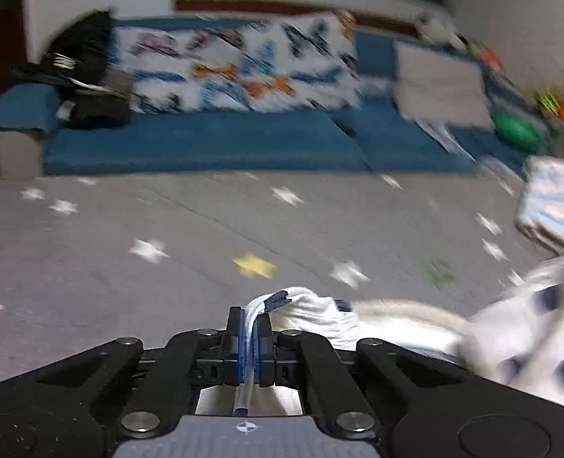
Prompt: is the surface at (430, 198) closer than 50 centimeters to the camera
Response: Yep

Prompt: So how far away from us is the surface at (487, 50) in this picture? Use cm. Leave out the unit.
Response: 189.3

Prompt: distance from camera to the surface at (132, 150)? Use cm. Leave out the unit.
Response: 108.4

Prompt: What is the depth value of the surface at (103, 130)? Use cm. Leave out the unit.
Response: 117.5

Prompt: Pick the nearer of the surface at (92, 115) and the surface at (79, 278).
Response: surface at (79, 278)

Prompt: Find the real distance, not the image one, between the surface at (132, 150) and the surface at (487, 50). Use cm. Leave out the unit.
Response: 217.3

